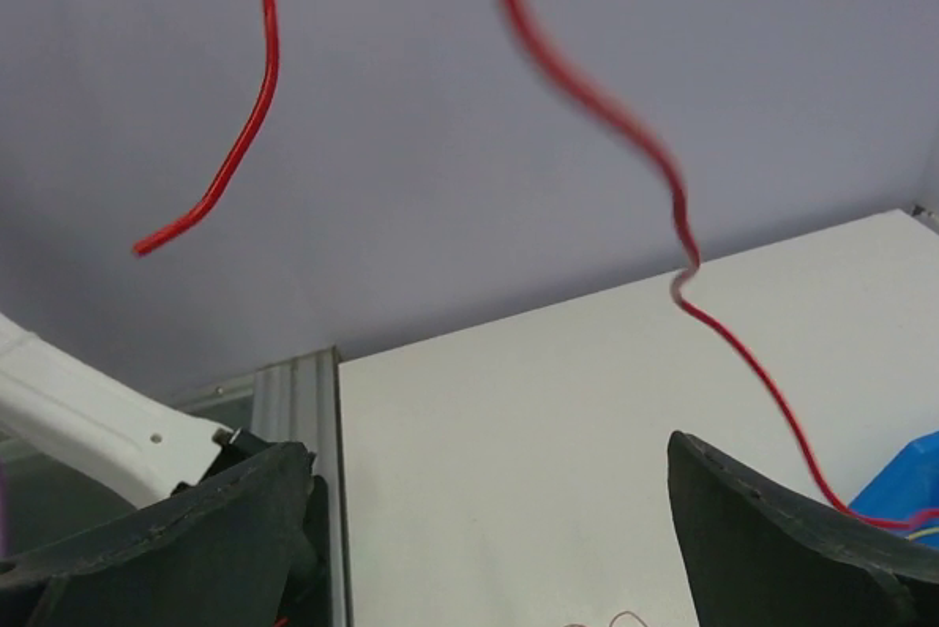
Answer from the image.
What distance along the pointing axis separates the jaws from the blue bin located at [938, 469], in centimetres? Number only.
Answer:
12.3
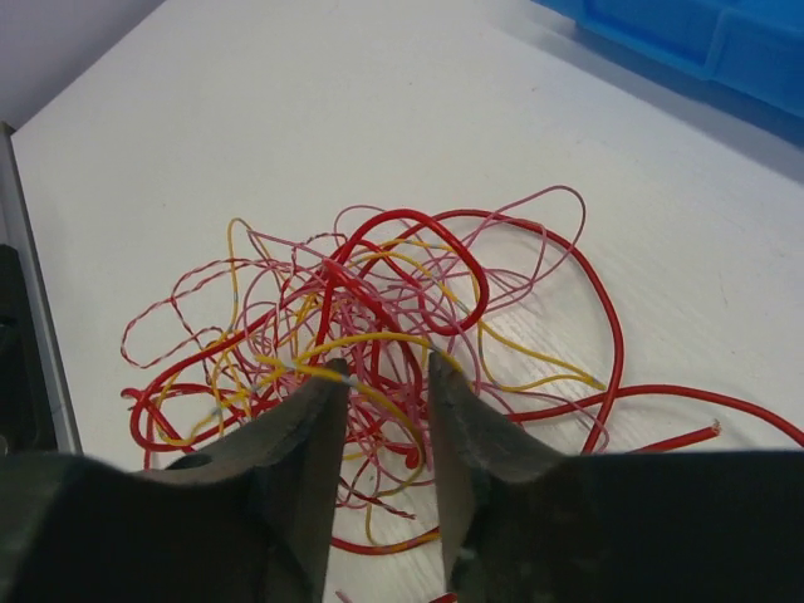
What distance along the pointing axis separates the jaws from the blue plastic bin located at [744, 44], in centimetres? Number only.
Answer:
10.2
